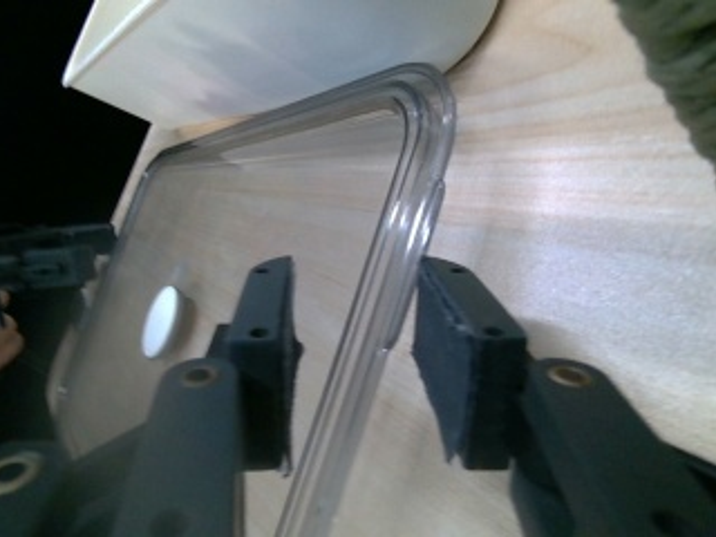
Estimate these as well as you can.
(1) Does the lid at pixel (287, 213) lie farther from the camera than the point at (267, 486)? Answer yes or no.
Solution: Yes.
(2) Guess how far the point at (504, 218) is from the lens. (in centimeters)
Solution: 12.1 cm.
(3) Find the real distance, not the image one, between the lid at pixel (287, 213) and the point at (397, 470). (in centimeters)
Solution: 10.8 cm
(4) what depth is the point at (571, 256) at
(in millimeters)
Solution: 106 mm.
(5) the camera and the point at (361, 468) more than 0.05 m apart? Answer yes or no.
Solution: Yes.
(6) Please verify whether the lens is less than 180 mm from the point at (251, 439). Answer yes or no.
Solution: Yes.
